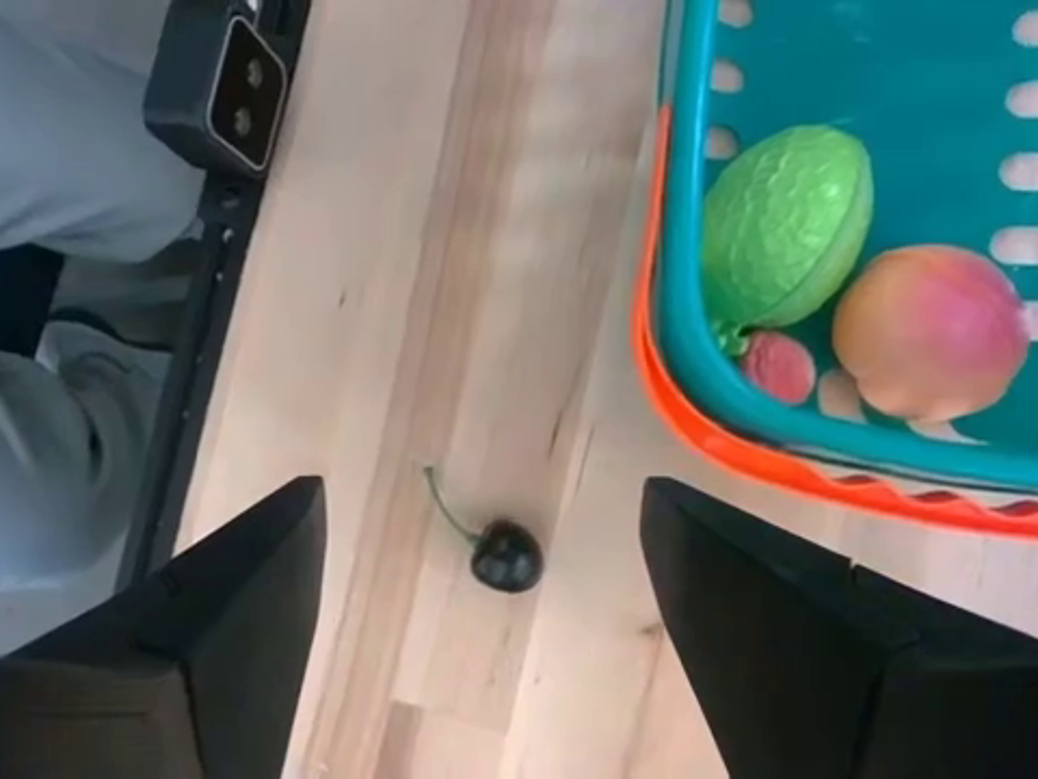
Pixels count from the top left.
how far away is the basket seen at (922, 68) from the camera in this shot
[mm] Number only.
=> 249
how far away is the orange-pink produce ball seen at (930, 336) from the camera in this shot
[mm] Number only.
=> 210
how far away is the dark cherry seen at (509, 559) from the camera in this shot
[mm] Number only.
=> 240
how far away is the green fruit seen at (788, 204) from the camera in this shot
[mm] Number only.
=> 207
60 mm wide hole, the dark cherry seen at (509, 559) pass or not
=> Yes.
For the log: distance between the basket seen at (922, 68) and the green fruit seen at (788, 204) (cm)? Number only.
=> 10.2
